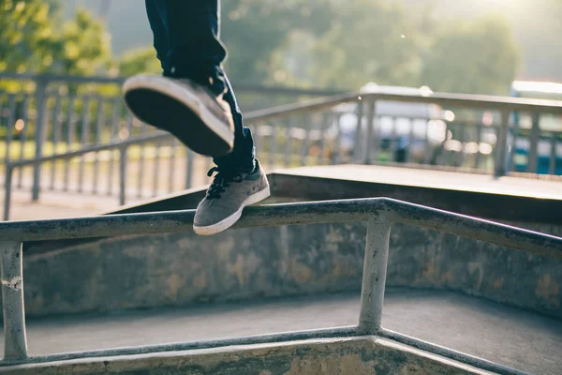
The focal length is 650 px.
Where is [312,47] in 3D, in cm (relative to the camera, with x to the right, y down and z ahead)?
(370, -1653, 7712)

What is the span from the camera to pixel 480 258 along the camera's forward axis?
13.1ft

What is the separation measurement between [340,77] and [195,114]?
71882 millimetres

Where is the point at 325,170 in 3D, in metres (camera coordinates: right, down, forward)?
(0.34, -0.13, 4.97)

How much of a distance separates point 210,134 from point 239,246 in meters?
2.16

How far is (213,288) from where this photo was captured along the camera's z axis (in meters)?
4.33

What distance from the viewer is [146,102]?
2.12 meters

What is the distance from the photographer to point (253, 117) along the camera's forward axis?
661 centimetres

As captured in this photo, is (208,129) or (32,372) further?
(32,372)

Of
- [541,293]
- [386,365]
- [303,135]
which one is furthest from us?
[303,135]

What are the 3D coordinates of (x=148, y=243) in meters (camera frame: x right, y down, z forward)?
(-0.87, 0.37, 4.31)

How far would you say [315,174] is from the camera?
4273mm

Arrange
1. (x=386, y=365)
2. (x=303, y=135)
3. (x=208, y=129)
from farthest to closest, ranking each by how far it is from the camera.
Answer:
(x=303, y=135), (x=386, y=365), (x=208, y=129)

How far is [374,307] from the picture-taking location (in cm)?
268

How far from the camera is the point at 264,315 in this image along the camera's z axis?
3.83 metres

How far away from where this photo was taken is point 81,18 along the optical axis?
24.2 meters

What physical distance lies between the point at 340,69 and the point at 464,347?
235 ft

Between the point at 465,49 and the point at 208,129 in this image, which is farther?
the point at 465,49

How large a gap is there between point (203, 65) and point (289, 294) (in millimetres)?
2322

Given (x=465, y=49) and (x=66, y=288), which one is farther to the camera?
(x=465, y=49)

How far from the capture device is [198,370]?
9.30ft

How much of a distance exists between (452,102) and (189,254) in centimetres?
312

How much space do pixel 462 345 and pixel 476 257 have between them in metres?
1.13
